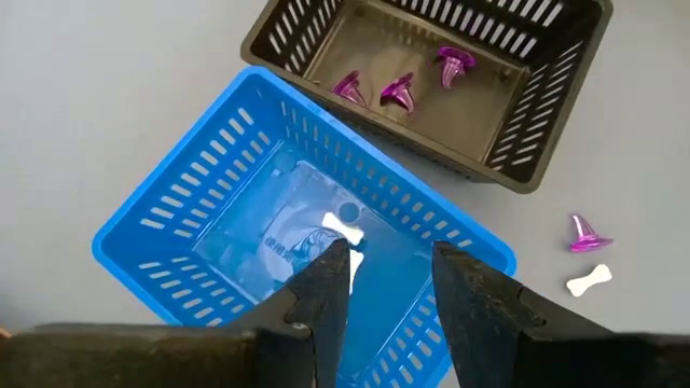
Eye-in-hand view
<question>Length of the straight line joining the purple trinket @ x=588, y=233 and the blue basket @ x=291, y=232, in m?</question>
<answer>0.176m</answer>
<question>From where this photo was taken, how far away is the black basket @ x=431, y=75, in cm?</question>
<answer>22.4cm</answer>
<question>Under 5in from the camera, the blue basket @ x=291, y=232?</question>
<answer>Nope</answer>
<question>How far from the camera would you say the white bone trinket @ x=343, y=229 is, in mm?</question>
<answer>205mm</answer>
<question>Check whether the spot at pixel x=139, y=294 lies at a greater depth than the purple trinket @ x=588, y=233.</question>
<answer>Nope</answer>
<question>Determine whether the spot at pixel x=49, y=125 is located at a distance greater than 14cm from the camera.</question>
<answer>Yep</answer>
